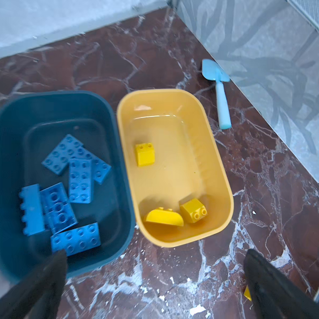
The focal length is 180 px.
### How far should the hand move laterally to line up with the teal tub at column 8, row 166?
201 mm left

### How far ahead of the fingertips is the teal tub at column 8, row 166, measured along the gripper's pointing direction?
159 mm

